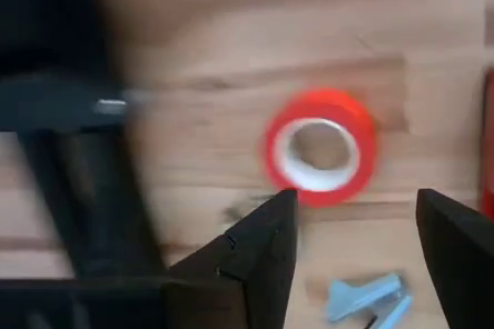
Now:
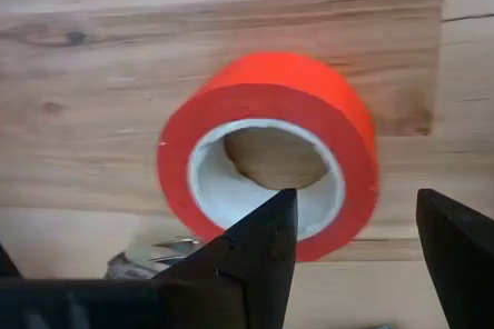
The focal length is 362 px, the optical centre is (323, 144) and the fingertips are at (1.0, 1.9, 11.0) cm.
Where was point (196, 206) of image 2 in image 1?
[281, 172]
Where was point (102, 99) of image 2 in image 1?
[232, 117]
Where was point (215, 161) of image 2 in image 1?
[291, 148]
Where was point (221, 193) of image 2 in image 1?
[296, 164]
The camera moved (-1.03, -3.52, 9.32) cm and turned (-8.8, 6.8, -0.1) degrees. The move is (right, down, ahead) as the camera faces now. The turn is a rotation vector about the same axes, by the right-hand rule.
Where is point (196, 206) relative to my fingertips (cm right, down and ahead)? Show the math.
Same point in image 1: (281, 172)
Lens distortion: small
Without the rotation = (281, 172) rotated by (8.8, -6.8, 0.1) degrees = (237, 116)
Disparity in y = 116 - 206 = -90 px
Pixels from centre = 116 - 144 = -28 px
Depth = (focal length * move down - pixels from centre * move ahead) / disparity = (362 * (-3.52) - (-28) * 9.32) / (-90) = (-1274.24 - (-260.96)) / (-90) = -1013.28 / (-90) = 11.3 cm
Right of the camera = (x - centre x) * depth / focal length = (196 - 323) * 11.3 / 362 = -4.0 cm
Down from the camera = (y - centre y) * depth / focal length = (206 - 144) * 11.3 / 362 = 1.9 cm
From the fingertips = (right, down, depth) - fingertips = (-4.0, 1.9, 11.3) - (1.0, 1.9, 11.0) = (-5.0, 0.0, 0.3) cm
Between the fingers? maybe
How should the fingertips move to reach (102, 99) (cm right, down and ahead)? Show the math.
Same point in image 1: (232, 117)
Lens distortion: small
Without the rotation = (232, 117) rotated by (8.8, -6.8, 0.1) degrees = (182, 58)
Disparity in x = 182 - 102 = 80 px
Pixels from centre = 182 - 323 = -141 px
Depth = (focal length * move right - pixels from centre * move ahead) / disparity = (362 * (-1.03) - (-141) * 9.32) / 80 = (-372.86 - (-1314.12)) / 80 = 941.26 / 80 = 11.8 cm
Right of the camera = (x - centre x) * depth / focal length = (102 - 323) * 11.8 / 362 = -7.2 cm
Down from the camera = (y - centre y) * depth / focal length = (99 - 144) * 11.8 / 362 = -1.5 cm
From the fingertips = (right, down, depth) - fingertips = (-7.2, -1.5, 11.8) - (1.0, 1.9, 11.0) = (-8.2, -3.4, 0.8) cm
Between the fingers? no
